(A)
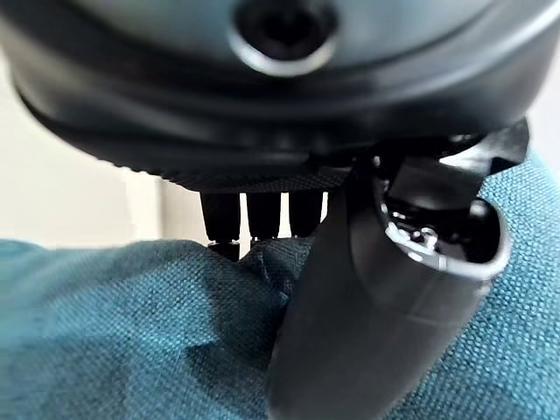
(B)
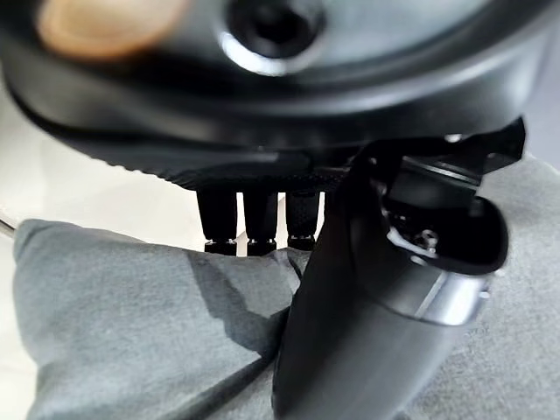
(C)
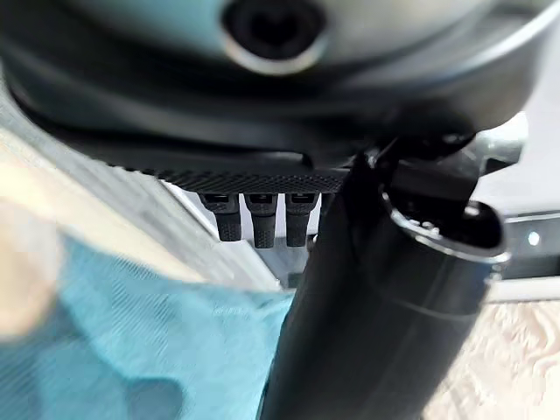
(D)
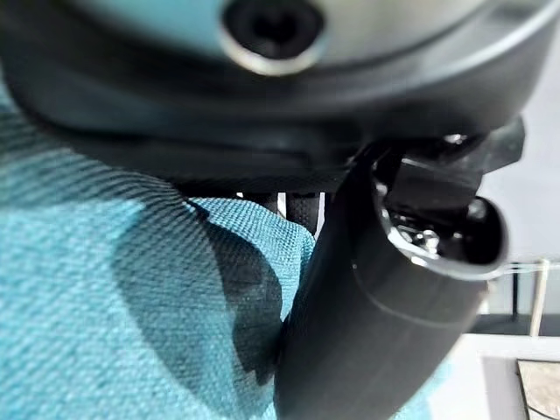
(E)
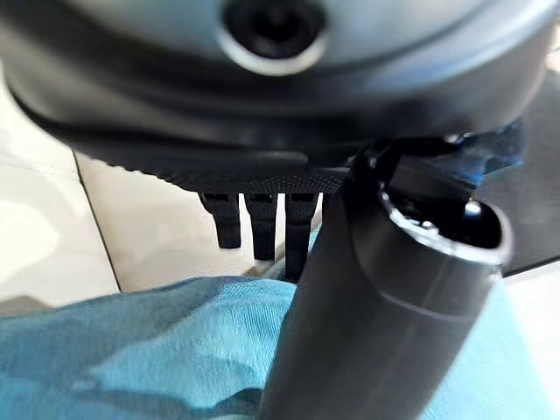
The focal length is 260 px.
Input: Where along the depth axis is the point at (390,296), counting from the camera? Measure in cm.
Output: Relative to the camera, the point at (390,296) sits at a depth of 5.9 centimetres.
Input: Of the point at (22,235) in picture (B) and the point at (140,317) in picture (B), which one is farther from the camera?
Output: Of the point at (140,317) in picture (B) and the point at (22,235) in picture (B), the one with the larger depth is the point at (22,235) in picture (B).
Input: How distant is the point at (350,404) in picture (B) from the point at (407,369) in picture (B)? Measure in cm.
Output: Between the point at (407,369) in picture (B) and the point at (350,404) in picture (B), the distance is 2.2 centimetres.
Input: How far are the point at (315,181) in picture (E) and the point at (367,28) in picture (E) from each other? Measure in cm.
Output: Taking depth into account, the point at (315,181) in picture (E) and the point at (367,28) in picture (E) are 4.4 centimetres apart.
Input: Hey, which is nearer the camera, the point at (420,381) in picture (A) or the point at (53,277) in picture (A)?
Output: Between the point at (420,381) in picture (A) and the point at (53,277) in picture (A), the one more in the foreground is the point at (420,381) in picture (A).
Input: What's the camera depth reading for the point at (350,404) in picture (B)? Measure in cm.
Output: The depth of the point at (350,404) in picture (B) is 7.9 centimetres.
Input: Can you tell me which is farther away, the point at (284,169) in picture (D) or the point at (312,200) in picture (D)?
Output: When the point at (284,169) in picture (D) and the point at (312,200) in picture (D) are compared by camera distance, the farther is the point at (312,200) in picture (D).
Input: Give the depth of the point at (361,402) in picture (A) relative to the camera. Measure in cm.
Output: From the look of it, the point at (361,402) in picture (A) is 7.9 centimetres from the camera.
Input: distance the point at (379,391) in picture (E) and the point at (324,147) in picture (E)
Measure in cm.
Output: The distance from the point at (379,391) in picture (E) to the point at (324,147) in picture (E) is 6.5 centimetres.
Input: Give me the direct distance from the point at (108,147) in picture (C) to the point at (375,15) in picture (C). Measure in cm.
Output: The direct distance between the point at (108,147) in picture (C) and the point at (375,15) in picture (C) works out to 6.1 centimetres.
